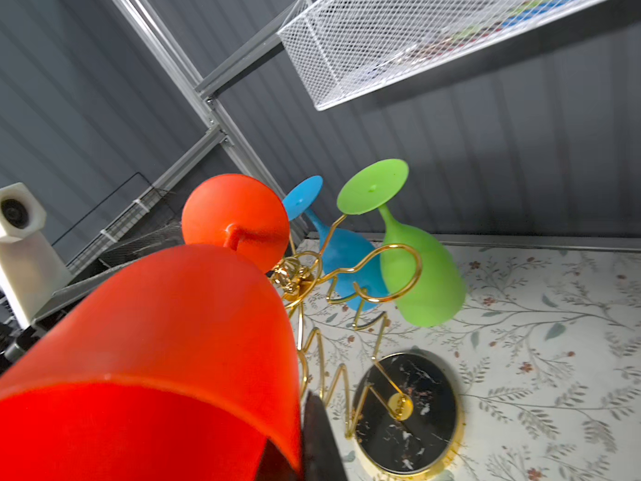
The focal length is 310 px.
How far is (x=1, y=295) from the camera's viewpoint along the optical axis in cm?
21.6

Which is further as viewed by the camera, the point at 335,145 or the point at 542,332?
the point at 335,145

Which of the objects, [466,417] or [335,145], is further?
[335,145]

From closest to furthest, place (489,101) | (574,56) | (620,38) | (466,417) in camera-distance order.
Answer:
1. (620,38)
2. (574,56)
3. (466,417)
4. (489,101)

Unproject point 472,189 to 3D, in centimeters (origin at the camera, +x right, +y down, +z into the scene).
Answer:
(26.5, -8.5, 56.6)

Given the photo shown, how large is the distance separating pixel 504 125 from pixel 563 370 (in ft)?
1.012

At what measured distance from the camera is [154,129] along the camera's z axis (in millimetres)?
696

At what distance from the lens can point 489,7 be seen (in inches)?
11.92

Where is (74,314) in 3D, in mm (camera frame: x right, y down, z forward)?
(-57, 16, 68)

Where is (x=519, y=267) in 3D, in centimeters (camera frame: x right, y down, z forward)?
(31.6, 4.0, 51.7)

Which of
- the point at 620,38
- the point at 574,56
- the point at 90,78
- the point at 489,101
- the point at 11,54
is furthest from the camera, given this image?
the point at 90,78

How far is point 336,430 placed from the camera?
1.622 feet

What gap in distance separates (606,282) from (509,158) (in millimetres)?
200

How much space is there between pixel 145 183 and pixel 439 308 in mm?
655

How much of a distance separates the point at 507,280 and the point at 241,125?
661 millimetres

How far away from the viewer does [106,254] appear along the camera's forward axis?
0.247 m

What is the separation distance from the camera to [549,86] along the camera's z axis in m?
0.397

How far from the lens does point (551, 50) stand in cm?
37.1

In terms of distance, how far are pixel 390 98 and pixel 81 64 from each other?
0.614 m

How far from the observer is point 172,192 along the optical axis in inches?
28.31

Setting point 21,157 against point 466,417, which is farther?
point 21,157

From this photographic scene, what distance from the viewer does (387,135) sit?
0.575 meters

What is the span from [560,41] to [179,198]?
72.5 cm
